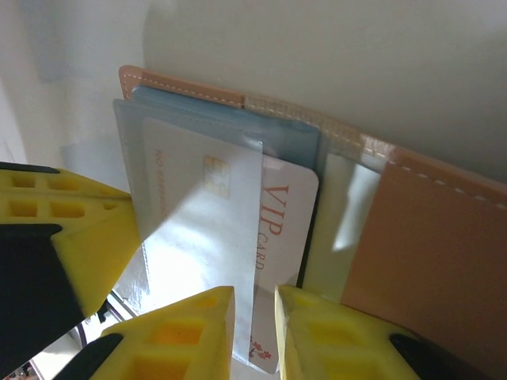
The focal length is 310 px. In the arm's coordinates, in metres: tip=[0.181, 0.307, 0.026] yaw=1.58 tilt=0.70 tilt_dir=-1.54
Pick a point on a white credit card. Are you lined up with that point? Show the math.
White credit card: at (289, 184)
Spot straight below the gripper: (272, 286)
Error right in the image ≈ 0.006 m
Error up in the image ≈ 0.040 m
Image right, in the arm's axes = (cos(yaw), sin(yaw)) = (cos(1.58), sin(1.58)) = (-0.009, 1.000)
Image up, in the arm's axes = (-sin(yaw), cos(yaw)) = (-1.000, -0.009)
Move = error right * image right + error up * image up = 0.006 * (-0.009, 1.000) + 0.040 * (-1.000, -0.009) = (-0.040, 0.006) m
New position = tip + move = (0.181, 0.307) + (-0.040, 0.006) = (0.141, 0.313) m
Distance to move = sqrt((-0.040)^2 + 0.006^2) = 0.040 m
Lined up (within 0.02 m)? 0.040 >= 0.02, so no
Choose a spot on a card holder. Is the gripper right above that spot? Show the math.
Card holder: at (428, 256)
Spot straight below the gripper: (272, 286)
Error right in the image ≈ 0.038 m
Error up in the image ≈ 0.036 m
Image right, in the arm's axes = (cos(yaw), sin(yaw)) = (cos(1.58), sin(1.58)) = (-0.009, 1.000)
Image up, in the arm's axes = (-sin(yaw), cos(yaw)) = (-1.000, -0.009)
Move = error right * image right + error up * image up = 0.038 * (-0.009, 1.000) + 0.036 * (-1.000, -0.009) = (-0.036, 0.038) m
New position = tip + move = (0.181, 0.307) + (-0.036, 0.038) = (0.145, 0.345) m
Distance to move = sqrt((-0.036)^2 + 0.038^2) = 0.052 m
Lined up (within 0.02 m)? 0.052 >= 0.02, so no
